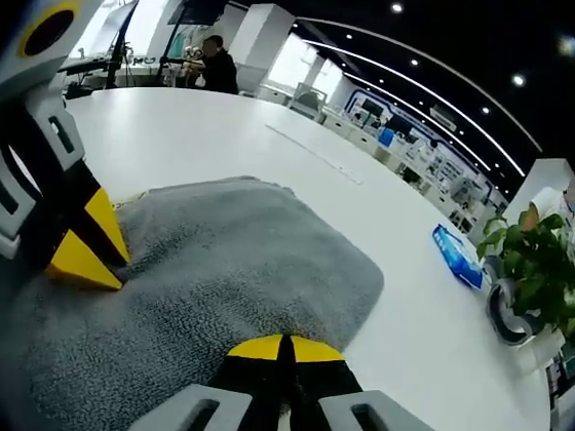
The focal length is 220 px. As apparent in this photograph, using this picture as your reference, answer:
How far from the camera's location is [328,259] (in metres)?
0.168

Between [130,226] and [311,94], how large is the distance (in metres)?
2.825

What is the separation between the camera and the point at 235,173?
0.863ft

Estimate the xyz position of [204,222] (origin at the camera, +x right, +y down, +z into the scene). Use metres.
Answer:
(-0.060, 0.004, 0.149)

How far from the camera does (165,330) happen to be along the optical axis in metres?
0.083

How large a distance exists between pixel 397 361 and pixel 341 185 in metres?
0.326

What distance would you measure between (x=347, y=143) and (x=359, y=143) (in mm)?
1683

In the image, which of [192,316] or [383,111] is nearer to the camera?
[192,316]

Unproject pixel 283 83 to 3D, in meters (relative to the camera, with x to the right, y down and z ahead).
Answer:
(-0.068, -3.297, 4.665)

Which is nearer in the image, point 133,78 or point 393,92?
point 133,78

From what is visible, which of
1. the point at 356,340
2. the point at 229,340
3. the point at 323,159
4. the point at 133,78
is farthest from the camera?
the point at 133,78

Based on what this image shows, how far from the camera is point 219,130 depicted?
0.378 m

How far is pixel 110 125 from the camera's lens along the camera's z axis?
24.3 cm

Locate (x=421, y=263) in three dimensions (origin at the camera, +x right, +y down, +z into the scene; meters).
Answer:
(0.220, 0.074, 0.299)

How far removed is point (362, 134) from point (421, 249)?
7.899ft

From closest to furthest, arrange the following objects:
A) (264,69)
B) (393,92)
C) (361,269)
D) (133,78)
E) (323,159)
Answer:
(361,269), (323,159), (133,78), (264,69), (393,92)

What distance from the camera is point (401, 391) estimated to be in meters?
0.108

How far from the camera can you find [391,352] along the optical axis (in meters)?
0.139

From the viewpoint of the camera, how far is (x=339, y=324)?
127 millimetres

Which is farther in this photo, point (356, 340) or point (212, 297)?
point (356, 340)

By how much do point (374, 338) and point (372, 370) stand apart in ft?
0.102

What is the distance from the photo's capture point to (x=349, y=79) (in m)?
5.574

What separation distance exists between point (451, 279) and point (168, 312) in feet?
1.441
